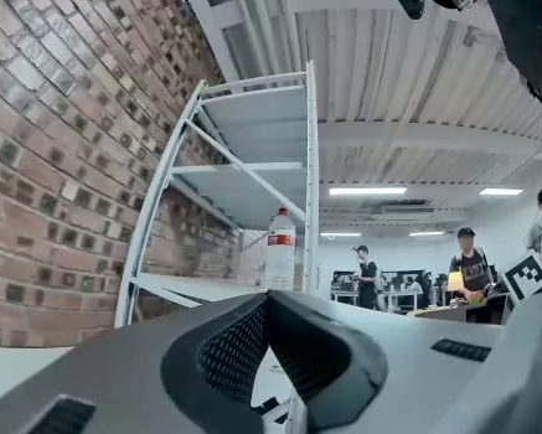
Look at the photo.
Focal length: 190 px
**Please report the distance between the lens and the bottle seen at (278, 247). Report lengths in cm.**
approx. 68.4 centimeters

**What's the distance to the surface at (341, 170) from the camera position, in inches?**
approx. 129.7 inches

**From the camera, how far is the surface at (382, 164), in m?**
approx. 2.898 meters

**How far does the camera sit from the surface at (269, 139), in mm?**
approx. 1073 millimeters

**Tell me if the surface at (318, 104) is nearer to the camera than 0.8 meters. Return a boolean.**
false

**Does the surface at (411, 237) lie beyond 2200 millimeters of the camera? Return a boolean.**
true

